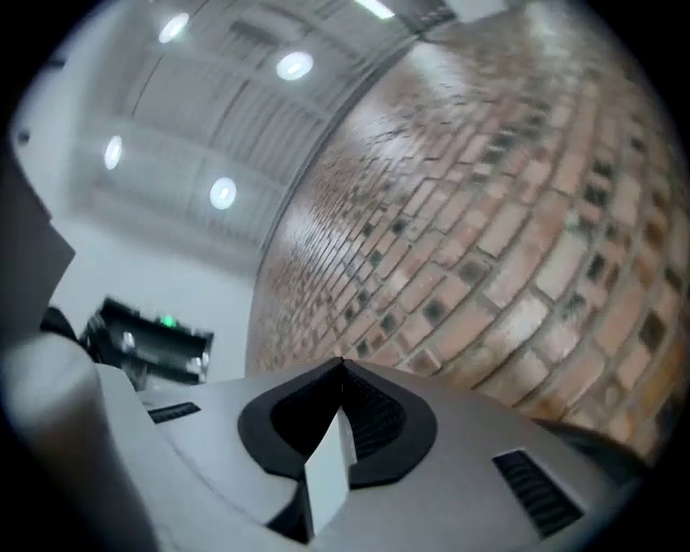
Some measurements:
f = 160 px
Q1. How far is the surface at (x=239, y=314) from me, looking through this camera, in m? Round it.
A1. Estimated at 2.6 meters.

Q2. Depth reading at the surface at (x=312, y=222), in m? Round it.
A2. Roughly 1.1 meters from the viewpoint.

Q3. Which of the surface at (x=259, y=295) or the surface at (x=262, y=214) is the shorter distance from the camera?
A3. Looks like the surface at (x=259, y=295).

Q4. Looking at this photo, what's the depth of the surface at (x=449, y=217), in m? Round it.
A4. Close to 0.3 meters.

